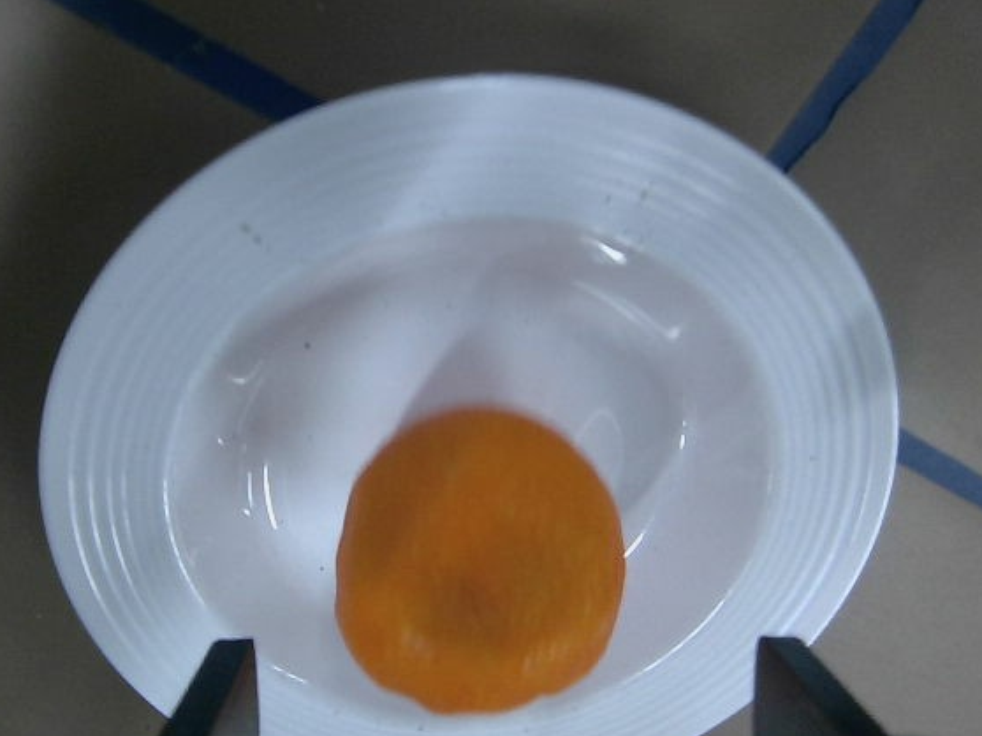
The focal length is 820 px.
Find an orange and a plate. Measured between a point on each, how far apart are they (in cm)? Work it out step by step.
Orange: at (483, 557), depth ≈ 20.1 cm
Plate: at (560, 250), depth ≈ 19.9 cm
Difference in the image plane ≈ 7.7 cm
Depth difference = 20.1 − 19.9 = 0.2 cm
Total distance = √(difference in the image plane² + depth difference²) = √(7.7² + 0.2²) = 7.7 cm
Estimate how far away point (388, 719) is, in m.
0.262
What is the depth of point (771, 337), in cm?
20.7
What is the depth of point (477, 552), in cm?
20.1
